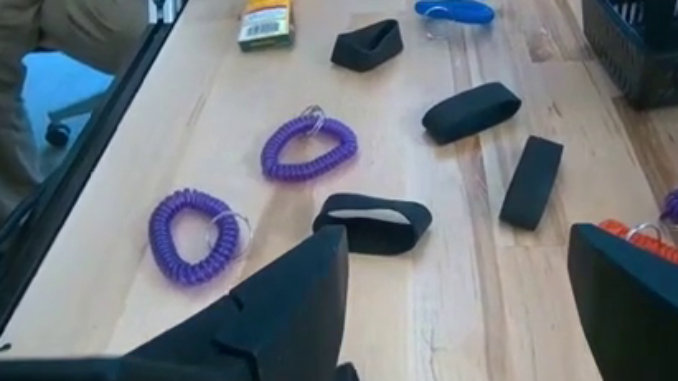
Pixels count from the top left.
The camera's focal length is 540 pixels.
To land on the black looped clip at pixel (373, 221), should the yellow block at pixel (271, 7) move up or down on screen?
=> down
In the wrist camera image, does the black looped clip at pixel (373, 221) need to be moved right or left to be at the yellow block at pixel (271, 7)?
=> left
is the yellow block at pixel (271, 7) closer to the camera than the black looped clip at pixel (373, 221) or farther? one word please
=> farther
